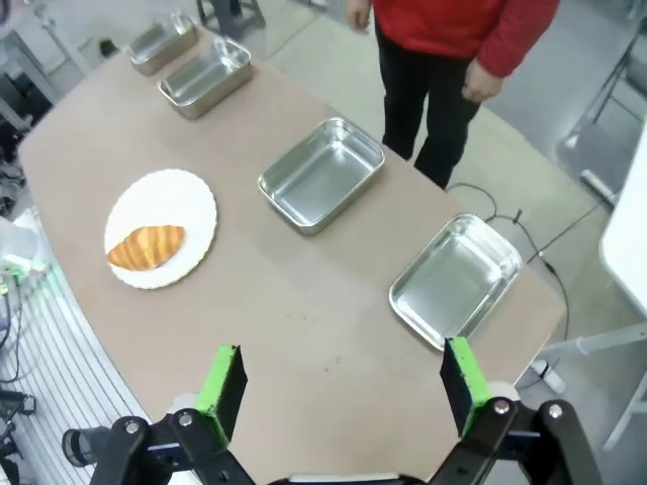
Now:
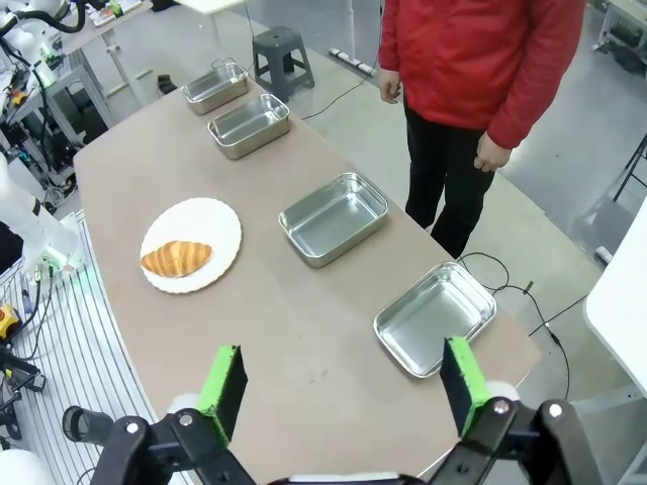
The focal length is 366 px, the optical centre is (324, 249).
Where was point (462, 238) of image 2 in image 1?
[448, 172]
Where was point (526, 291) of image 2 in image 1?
[515, 220]
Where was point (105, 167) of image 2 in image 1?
[52, 153]
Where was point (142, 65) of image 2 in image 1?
[79, 34]
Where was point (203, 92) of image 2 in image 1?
[149, 50]
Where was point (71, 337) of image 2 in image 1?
[51, 348]
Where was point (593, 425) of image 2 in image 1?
[596, 353]
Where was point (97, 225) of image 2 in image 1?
[53, 222]
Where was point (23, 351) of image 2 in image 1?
[7, 372]
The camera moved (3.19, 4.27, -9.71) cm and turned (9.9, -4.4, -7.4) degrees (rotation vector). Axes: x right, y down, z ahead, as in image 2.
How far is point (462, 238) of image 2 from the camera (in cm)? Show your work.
In image 1: (448, 172)
Lens distortion: too large to triangulate
Estimated depth: about 138.3 cm
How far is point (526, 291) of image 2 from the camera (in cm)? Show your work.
In image 1: (515, 220)
Lens distortion: too large to triangulate
Estimated depth: about 149.8 cm
